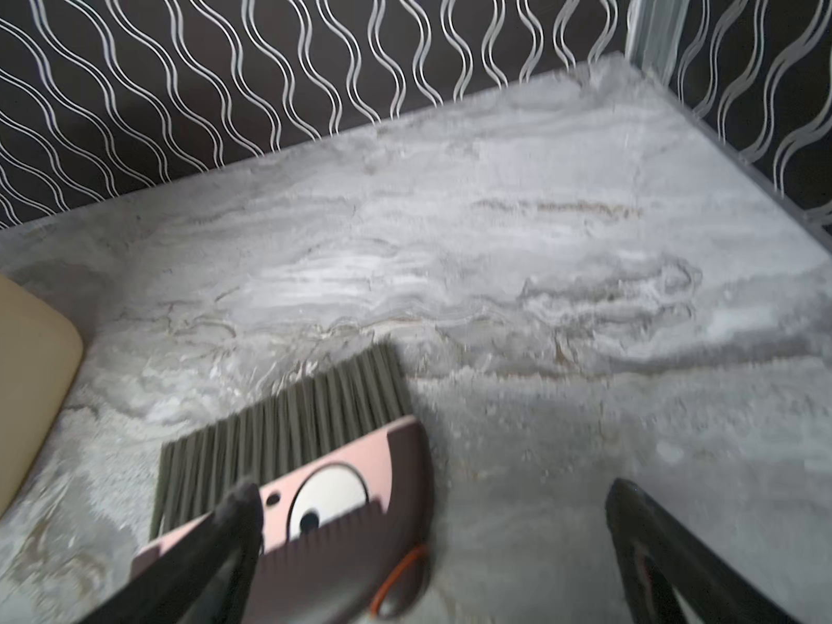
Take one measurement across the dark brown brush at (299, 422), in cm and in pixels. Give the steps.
Real size ≈ 14.9 cm
Opposite edges: (155, 493), (400, 373)
Size in pixels = √((400 - 155)² + (493 - 373)²) = 273 px
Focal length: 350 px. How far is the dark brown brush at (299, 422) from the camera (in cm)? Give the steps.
Distance from the camera = focal length · real size / size in pixels = 350 · 14.9 / 273 = 19.1 cm
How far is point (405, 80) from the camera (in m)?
0.421
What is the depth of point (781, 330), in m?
0.179
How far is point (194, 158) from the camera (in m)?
0.467
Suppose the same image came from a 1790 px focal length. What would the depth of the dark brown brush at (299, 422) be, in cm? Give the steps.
Distance from the camera = focal length · real size / size in pixels = 1790 · 14.9 / 273 = 97.7 cm
